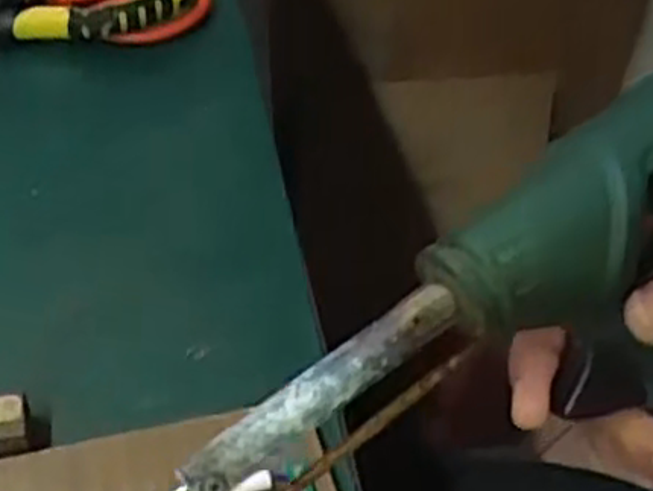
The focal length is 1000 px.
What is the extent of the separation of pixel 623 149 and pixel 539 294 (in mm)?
41

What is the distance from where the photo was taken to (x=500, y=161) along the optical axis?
3.361ft

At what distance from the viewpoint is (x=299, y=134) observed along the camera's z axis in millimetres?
909

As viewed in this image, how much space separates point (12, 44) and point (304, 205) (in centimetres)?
54.4

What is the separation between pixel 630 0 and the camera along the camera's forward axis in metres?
0.941

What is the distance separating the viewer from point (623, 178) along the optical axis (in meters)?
0.269

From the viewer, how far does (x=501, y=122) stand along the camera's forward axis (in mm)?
984

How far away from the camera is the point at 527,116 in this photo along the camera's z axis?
3.266 feet

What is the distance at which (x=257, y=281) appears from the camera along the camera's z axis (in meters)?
0.390

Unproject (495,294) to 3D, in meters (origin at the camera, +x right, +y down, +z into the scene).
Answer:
(0.042, 0.013, 0.264)

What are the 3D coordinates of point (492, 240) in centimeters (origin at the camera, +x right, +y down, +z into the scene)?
(4.0, 0.0, 26.3)

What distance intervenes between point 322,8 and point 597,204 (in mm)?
623

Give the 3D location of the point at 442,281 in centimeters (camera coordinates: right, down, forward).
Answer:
(2.9, 1.0, 26.7)

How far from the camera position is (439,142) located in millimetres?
978

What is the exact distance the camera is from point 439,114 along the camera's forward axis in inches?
37.39

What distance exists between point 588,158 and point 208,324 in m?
0.163

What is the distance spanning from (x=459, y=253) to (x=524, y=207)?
0.064 ft
